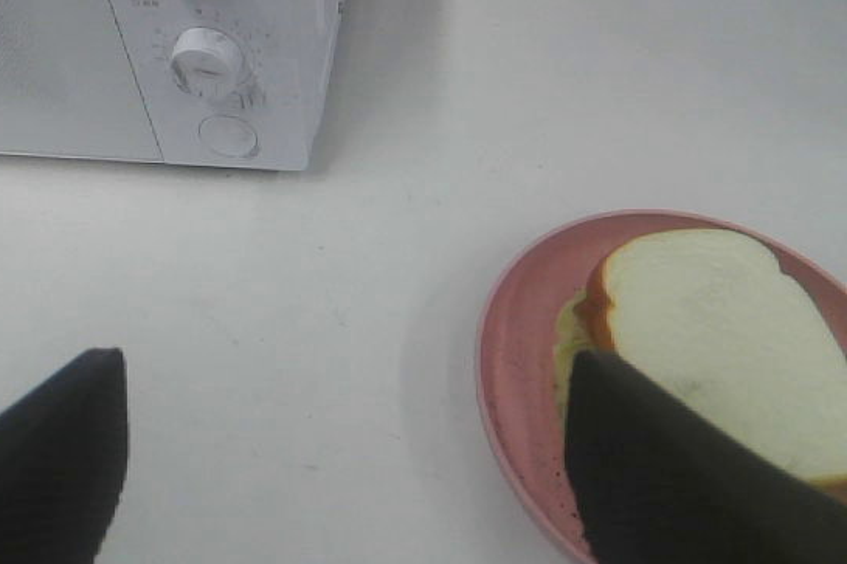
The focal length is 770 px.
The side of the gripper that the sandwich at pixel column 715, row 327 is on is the right.
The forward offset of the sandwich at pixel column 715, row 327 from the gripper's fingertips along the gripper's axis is 215 mm.
